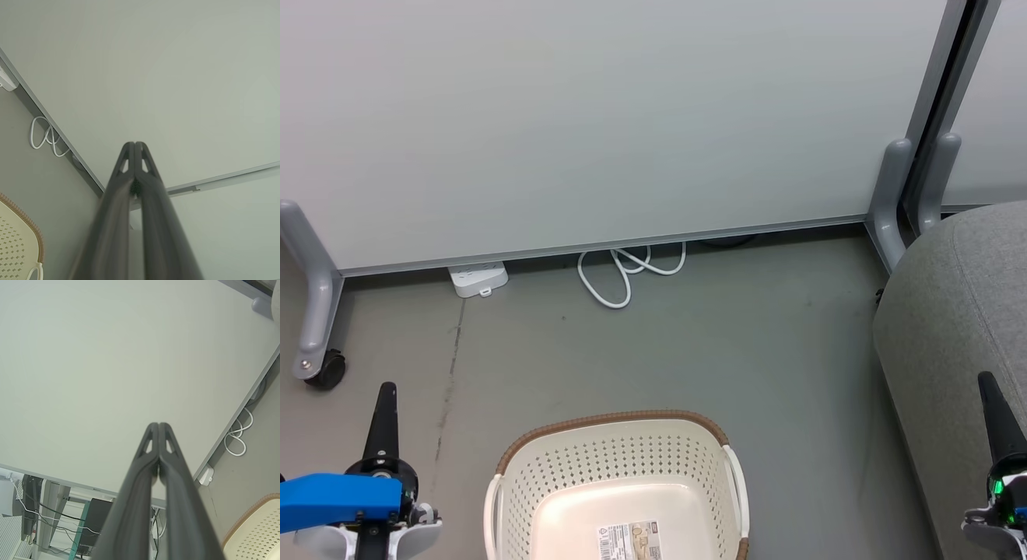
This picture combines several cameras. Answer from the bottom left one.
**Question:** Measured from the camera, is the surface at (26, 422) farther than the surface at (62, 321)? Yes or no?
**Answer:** Yes.

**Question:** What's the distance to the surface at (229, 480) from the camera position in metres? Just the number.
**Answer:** 0.757

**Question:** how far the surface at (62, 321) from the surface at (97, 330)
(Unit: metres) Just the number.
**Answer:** 0.104

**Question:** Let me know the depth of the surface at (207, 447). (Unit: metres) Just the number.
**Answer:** 0.814

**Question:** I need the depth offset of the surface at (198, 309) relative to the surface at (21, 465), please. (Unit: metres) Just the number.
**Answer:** -0.344

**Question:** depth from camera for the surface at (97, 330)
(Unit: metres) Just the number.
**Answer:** 0.604

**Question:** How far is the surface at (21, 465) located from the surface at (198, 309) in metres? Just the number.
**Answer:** 0.957

